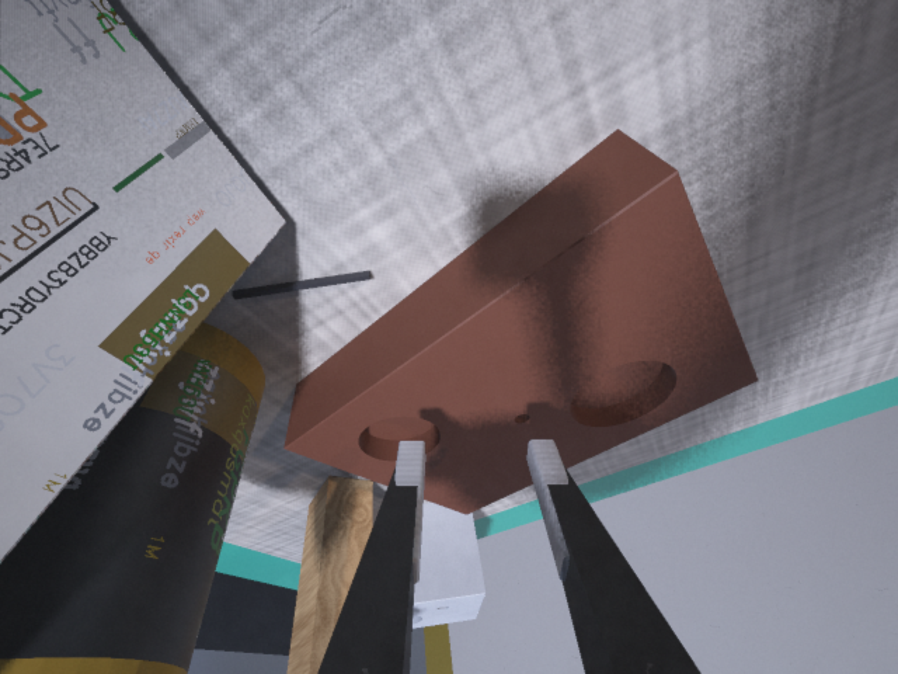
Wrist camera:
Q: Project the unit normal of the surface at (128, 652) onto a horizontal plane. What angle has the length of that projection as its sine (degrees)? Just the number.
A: 89
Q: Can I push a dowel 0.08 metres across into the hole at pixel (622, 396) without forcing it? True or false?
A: False.
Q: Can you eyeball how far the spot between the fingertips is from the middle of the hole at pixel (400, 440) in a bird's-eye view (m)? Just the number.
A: 0.04
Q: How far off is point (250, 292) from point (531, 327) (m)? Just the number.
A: 0.09
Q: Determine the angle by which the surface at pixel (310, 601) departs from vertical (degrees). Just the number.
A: 1
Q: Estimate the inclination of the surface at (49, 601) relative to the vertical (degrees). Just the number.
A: 0
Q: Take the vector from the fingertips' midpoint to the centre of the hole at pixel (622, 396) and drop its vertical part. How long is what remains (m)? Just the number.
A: 0.06
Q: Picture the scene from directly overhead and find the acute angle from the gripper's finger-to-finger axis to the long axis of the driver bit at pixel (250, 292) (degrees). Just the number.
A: 6
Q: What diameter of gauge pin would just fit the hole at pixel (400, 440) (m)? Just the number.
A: 0.03
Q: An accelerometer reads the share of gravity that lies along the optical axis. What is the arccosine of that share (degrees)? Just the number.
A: 45
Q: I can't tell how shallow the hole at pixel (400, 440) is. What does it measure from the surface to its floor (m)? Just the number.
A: 0.01
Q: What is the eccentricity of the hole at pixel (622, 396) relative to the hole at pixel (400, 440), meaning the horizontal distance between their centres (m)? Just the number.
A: 0.09
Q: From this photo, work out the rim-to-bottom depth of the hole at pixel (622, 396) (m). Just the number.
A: 0.01
